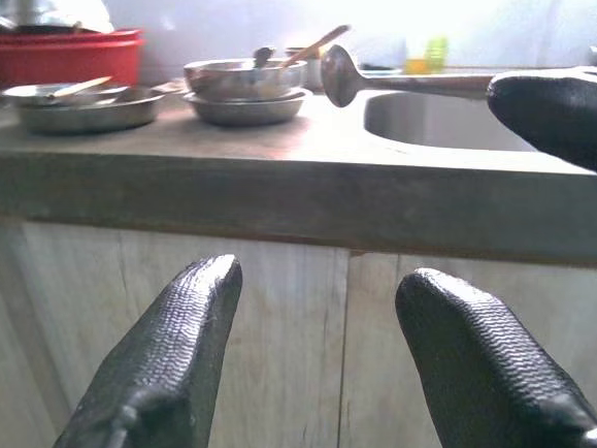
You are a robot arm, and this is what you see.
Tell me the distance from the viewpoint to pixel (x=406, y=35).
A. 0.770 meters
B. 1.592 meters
A. 0.770 meters
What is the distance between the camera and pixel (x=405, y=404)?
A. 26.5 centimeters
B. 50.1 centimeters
B. 50.1 centimeters
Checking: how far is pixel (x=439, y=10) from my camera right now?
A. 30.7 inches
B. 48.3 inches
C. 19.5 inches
A. 30.7 inches
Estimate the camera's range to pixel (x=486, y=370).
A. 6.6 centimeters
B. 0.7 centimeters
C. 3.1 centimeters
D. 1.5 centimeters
A. 6.6 centimeters
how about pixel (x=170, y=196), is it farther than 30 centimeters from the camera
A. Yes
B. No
A. Yes
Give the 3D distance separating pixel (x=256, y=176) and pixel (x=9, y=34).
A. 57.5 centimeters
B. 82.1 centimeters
A. 57.5 centimeters
